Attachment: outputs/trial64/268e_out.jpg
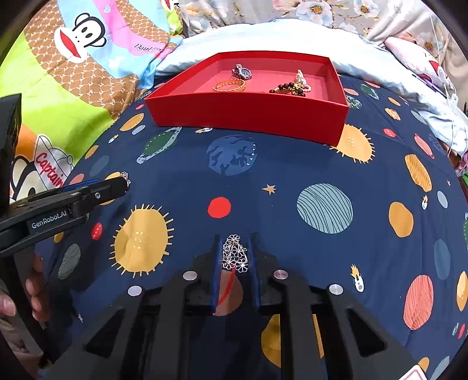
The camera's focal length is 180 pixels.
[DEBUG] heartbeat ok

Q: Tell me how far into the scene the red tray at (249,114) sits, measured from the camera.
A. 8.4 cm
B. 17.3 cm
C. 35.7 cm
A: B
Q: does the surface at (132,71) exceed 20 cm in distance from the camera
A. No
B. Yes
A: B
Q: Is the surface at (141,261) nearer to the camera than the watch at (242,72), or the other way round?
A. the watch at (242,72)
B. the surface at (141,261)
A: B
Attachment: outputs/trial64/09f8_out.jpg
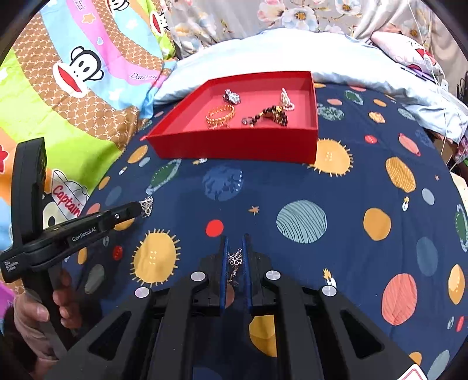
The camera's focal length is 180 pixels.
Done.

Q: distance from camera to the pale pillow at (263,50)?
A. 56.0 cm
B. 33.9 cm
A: A
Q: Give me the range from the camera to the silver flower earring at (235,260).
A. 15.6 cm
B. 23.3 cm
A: A
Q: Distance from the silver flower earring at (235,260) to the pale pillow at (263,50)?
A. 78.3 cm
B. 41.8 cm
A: A
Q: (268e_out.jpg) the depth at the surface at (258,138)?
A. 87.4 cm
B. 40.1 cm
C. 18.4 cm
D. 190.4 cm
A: C
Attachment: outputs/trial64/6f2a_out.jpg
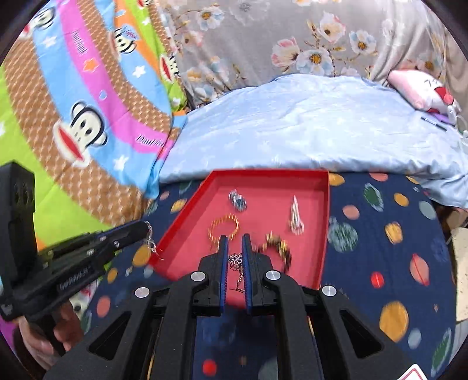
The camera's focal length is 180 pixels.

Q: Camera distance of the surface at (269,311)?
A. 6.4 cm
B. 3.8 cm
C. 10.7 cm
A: A
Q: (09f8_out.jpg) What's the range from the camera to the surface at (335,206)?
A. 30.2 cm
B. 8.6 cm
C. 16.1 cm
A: C
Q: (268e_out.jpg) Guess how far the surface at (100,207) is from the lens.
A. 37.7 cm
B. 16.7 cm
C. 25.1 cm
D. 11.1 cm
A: B
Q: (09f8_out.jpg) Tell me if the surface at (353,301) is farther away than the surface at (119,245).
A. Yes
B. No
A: B
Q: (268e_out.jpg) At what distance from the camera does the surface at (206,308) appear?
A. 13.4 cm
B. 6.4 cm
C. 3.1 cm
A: B
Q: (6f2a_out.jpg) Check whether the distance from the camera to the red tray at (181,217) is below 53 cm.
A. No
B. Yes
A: B
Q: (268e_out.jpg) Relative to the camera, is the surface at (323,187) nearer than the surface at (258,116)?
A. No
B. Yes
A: B
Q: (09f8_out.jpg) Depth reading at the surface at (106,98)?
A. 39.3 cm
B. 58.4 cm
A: A
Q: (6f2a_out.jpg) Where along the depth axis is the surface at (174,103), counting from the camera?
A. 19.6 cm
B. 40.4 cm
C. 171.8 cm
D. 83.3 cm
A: D
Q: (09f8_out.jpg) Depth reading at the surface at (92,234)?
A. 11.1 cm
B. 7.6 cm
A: A
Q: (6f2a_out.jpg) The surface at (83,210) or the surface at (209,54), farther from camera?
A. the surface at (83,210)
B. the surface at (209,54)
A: B
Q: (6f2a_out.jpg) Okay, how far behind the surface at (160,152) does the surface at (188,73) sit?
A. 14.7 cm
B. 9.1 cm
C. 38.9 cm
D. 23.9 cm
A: C
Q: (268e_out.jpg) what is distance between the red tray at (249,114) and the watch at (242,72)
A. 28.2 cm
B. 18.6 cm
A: B
